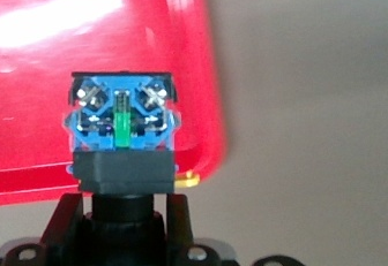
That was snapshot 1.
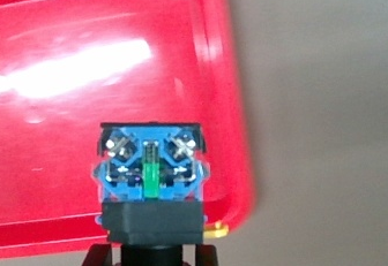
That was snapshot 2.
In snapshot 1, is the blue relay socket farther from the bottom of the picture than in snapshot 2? yes
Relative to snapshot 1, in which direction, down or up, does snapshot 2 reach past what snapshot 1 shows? up
